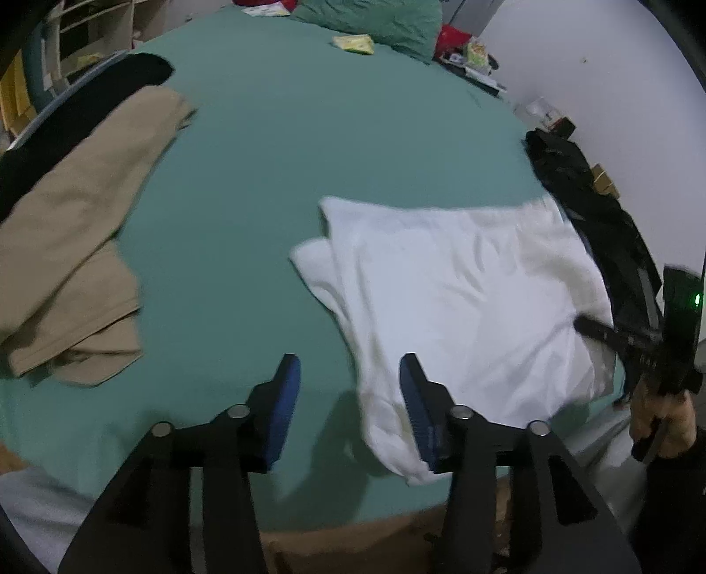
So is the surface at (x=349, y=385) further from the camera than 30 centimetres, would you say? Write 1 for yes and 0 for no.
0
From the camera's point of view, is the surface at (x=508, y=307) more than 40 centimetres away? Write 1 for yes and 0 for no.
0
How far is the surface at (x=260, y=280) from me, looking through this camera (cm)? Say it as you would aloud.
Eighteen centimetres
